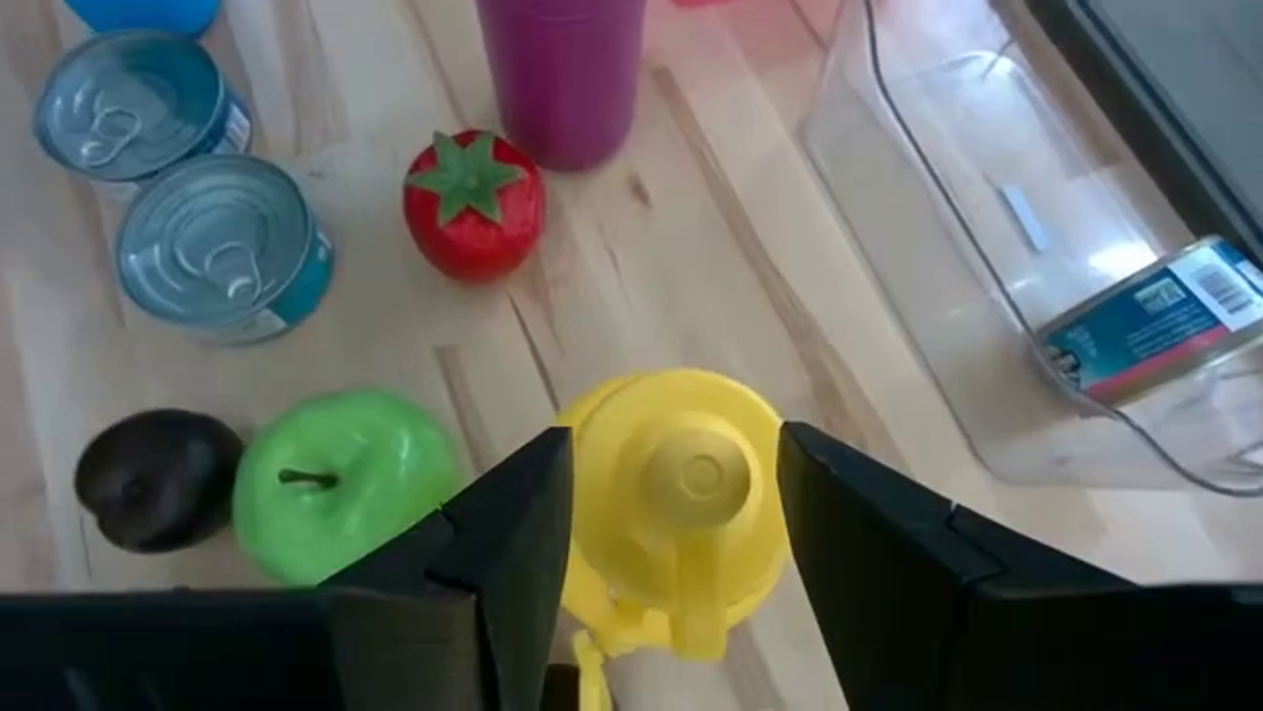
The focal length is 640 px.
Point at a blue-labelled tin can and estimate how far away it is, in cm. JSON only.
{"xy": [225, 247], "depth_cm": 28.8}
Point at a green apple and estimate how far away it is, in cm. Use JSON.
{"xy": [348, 473], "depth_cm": 22.6}
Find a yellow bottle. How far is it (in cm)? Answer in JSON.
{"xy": [677, 534], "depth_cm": 11.4}
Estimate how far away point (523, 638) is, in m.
0.074
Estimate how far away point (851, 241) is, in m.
0.341
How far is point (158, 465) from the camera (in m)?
0.243
